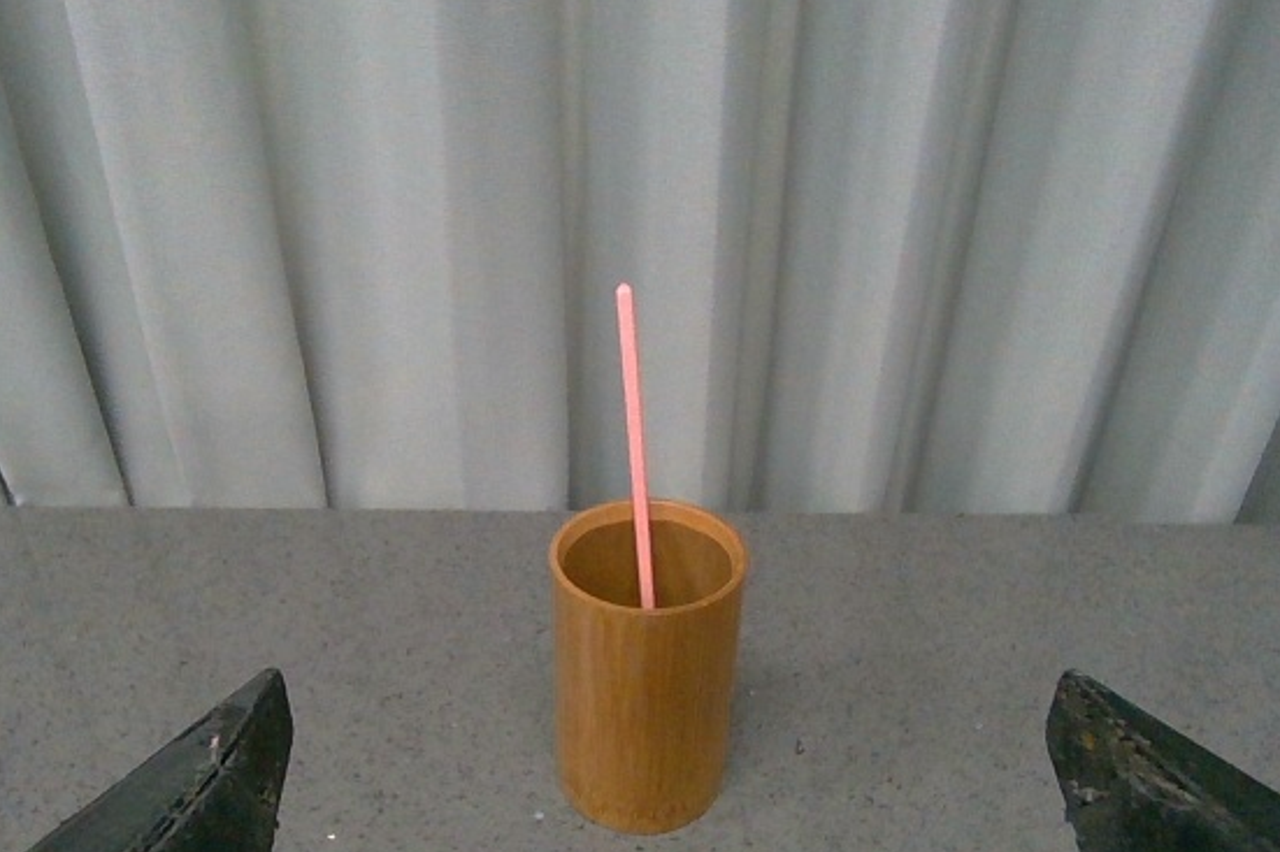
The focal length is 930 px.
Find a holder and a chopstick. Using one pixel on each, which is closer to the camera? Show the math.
Holder: pixel (644, 667), depth ≈ 36.3 cm
Chopstick: pixel (633, 437), depth ≈ 41.0 cm
Comparison: 36.3 < 41.0
Closer: holder
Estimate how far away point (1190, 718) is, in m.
0.479
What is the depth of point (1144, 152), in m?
0.522
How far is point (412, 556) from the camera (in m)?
0.605
